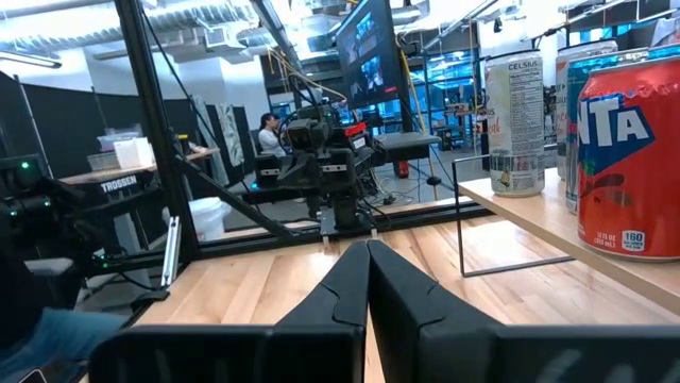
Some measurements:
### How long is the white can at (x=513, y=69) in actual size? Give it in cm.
I'd say 15.5 cm.

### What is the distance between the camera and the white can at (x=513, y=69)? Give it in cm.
Looks like 36.1 cm.

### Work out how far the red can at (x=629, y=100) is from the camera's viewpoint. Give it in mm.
Roughly 196 mm from the viewpoint.

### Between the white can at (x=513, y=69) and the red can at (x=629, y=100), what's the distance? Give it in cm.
Roughly 18.3 cm.

